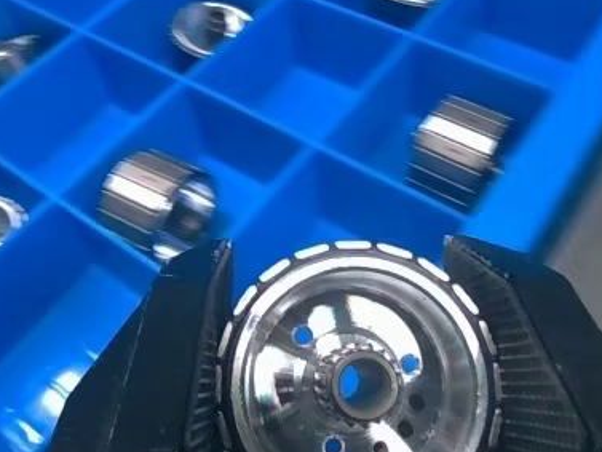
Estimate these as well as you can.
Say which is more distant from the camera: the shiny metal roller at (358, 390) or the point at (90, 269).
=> The point at (90, 269), it's more distant.
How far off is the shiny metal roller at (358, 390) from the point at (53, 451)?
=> About 4.0 cm apart.
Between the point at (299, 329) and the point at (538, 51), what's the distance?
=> It comes to 20.0 cm.
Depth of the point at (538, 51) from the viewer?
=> It's 24.5 cm away.
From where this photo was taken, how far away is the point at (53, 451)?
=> Roughly 6.3 cm.
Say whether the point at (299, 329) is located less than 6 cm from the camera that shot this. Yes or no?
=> no
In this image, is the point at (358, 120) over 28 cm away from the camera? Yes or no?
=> no
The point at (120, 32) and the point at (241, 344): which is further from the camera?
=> I'd go with the point at (120, 32).
